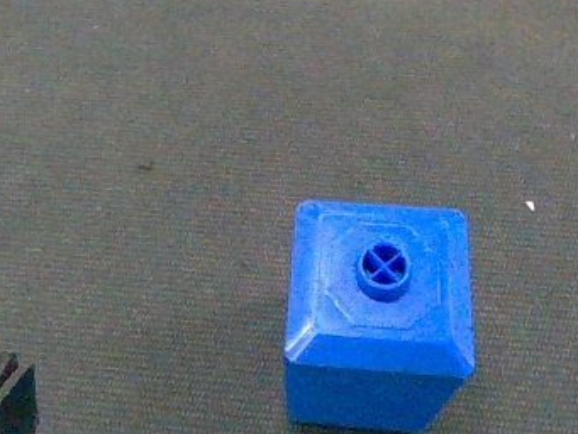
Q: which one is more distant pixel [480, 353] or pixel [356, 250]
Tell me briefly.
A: Seen from the camera, of pixel [480, 353] and pixel [356, 250] the further one is pixel [480, 353].
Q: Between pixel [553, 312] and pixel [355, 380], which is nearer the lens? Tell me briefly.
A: Of pixel [355, 380] and pixel [553, 312], the one in front from the camera's view is pixel [355, 380].
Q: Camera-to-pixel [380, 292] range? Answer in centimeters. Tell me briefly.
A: Pixel [380, 292] appears at a camera distance of 16.9 cm.
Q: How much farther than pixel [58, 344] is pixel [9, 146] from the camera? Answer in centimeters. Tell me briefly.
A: Pixel [9, 146] is farther from the camera than pixel [58, 344] by 4.5 cm.
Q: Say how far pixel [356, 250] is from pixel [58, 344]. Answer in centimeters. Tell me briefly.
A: The segment joining pixel [356, 250] and pixel [58, 344] has a length of 12.3 cm.
